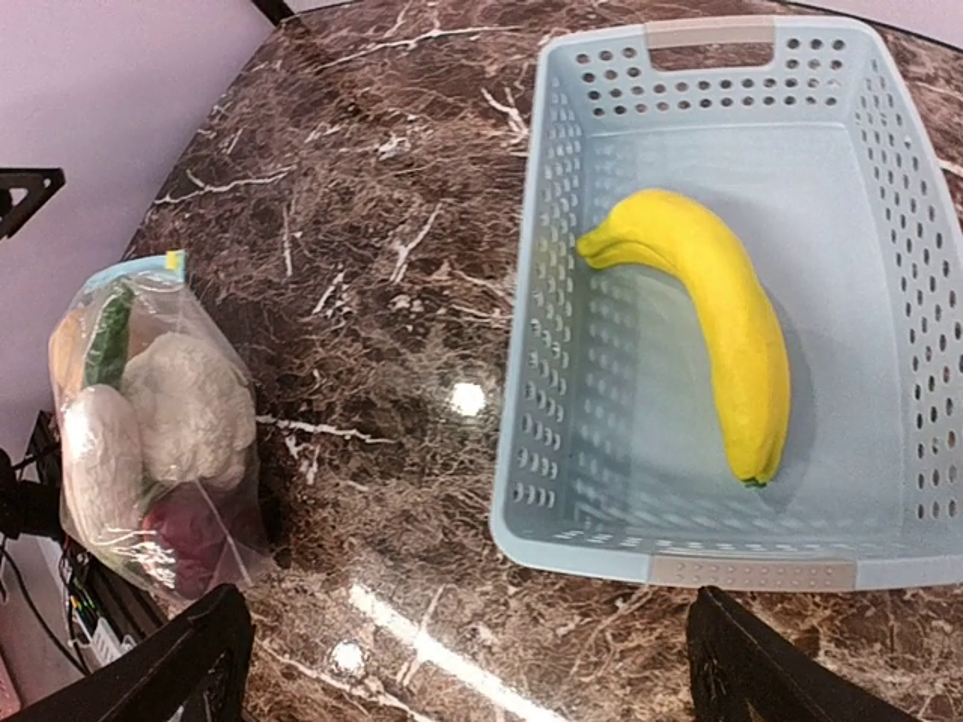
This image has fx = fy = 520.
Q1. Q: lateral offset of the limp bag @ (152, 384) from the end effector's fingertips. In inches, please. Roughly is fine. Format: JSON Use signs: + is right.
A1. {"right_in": -7}

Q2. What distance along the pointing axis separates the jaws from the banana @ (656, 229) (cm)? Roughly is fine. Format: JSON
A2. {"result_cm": 17}

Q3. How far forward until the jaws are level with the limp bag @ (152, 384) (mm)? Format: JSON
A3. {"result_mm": 166}

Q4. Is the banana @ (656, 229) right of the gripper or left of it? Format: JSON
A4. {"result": "right"}

